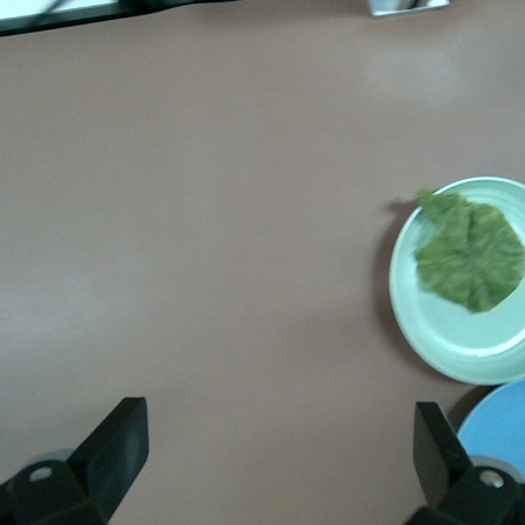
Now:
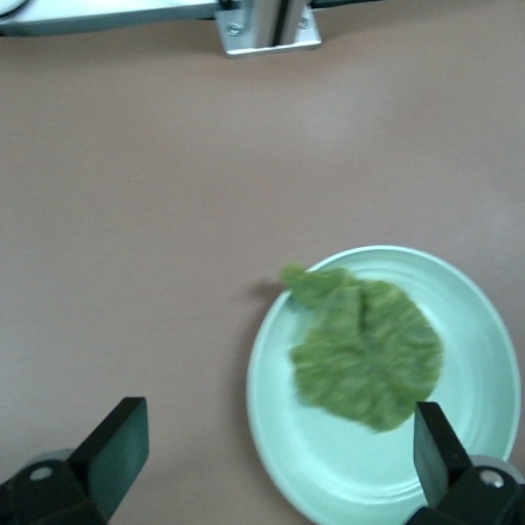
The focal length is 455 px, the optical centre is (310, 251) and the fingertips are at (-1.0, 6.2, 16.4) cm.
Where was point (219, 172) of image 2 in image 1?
[364, 114]
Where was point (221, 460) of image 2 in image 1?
[364, 322]
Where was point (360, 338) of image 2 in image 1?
[467, 245]
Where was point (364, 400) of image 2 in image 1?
[466, 290]
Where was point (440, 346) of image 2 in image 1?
[524, 255]
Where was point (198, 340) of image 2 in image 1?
[349, 241]
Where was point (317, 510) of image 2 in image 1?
[433, 358]
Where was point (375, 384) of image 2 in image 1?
[475, 279]
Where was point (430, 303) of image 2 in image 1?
[520, 223]
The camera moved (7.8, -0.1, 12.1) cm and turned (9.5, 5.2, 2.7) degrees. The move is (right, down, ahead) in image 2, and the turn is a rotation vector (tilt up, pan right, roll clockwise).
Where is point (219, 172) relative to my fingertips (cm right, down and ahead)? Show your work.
Same point in image 1: (364, 114)
Lens distortion: small
Without the rotation = (364, 114) rotated by (-9.5, -5.2, -2.7) degrees = (317, 192)
Parallax in x = 317 - 219 = 98 px
Pixels from centre = 317 - 310 = 7 px
Depth = (focal length × move right - pixels from centre × move ahead) / parallax = (455 × 7.8 - 7 × 12.1) / 98 = (3549 - 84.7) / 98 = 3464.3 / 98 = 35.4 cm
Right of the camera = (x - centre x) × depth / focal length = (219 - 310) × 35.4 / 455 = -7.1 cm
Down from the camera = (y - centre y) × depth / focal length = (172 - 251) × 35.4 / 455 = -6.1 cm
From the fingertips = (right, down, depth) - fingertips = (-7.1, -6.1, 35.4) - (-1.0, 6.2, 16.4) = (-6.1, -12.3, 19.0) cm
Between the fingers? no
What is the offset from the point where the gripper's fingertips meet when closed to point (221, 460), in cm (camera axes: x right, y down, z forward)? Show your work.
Same point in image 1: (364, 322)
Lens distortion: small
Without the rotation = (364, 322) rotated by (-9.5, -5.2, -2.7) degrees = (329, 400)
Parallax in x = 329 - 221 = 108 px
Pixels from centre = 329 - 310 = 19 px
Depth = (focal length × move right - pixels from centre × move ahead) / parallax = (455 × 7.8 - 19 × 12.1) / 108 = (3549 - 229.9) / 108 = 3319.1 / 108 = 30.7 cm
Right of the camera = (x - centre x) × depth / focal length = (221 - 310) × 30.7 / 455 = -6.0 cm
Down from the camera = (y - centre y) × depth / focal length = (460 - 251) × 30.7 / 455 = 14.1 cm
From the fingertips = (right, down, depth) - fingertips = (-6.0, 14.1, 30.7) - (-1.0, 6.2, 16.4) = (-5.0, 7.9, 14.3) cm
Between the fingers? no
